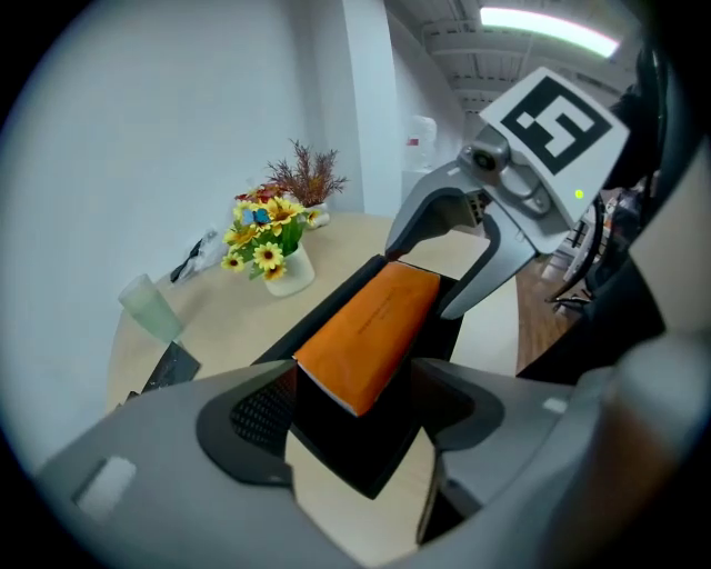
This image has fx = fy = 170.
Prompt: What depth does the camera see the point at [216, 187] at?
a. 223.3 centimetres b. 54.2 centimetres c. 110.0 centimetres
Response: b

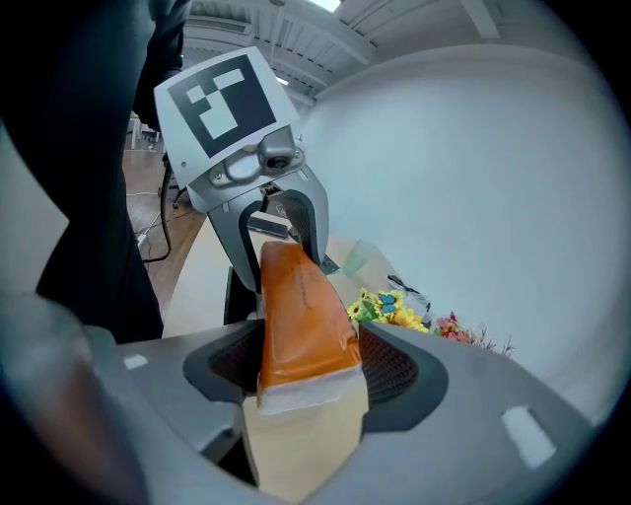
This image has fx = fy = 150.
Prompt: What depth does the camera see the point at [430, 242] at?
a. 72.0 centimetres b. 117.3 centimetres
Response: a

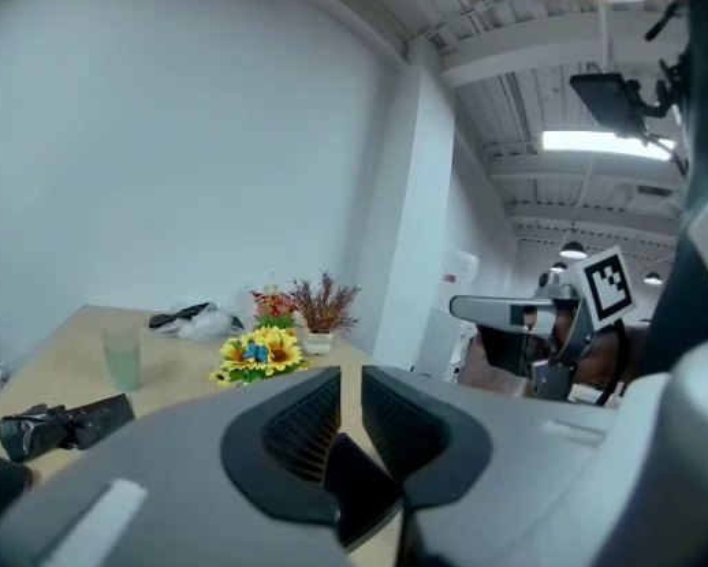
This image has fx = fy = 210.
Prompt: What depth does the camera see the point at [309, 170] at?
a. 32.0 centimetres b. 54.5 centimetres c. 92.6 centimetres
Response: c

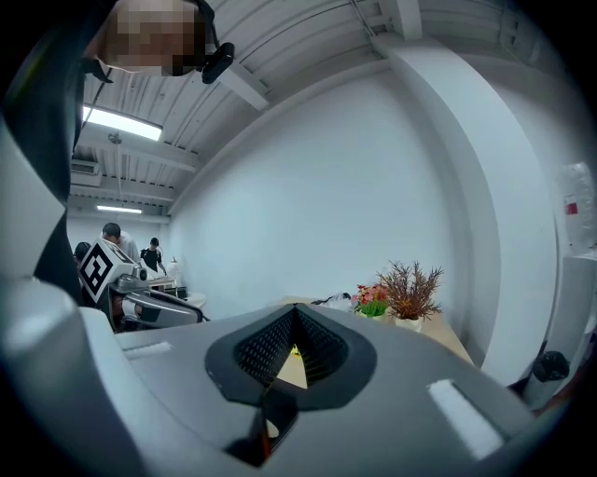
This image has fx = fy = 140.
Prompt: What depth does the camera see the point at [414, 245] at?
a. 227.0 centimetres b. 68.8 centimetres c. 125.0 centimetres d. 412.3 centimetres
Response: b

